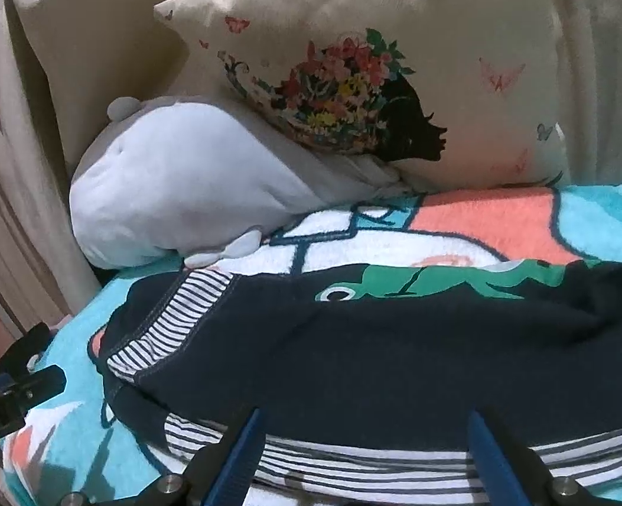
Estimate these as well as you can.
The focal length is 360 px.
- the surface at <183, 500> z distance from camera: 66mm.
- range the surface at <239, 120> to the surface at <608, 194>: 380mm.
- foreground pick, the surface at <239, 120> vs the surface at <101, 461>: The surface at <101, 461>.
- real distance the surface at <101, 461> to the surface at <183, 500>: 207mm.
- closest to lens, the surface at <344, 267> or the surface at <577, 472>: The surface at <577, 472>.
- viewer distance to the surface at <253, 339>: 232mm.
- 3D distance between the surface at <253, 339> and the surface at <577, 472>: 200mm.
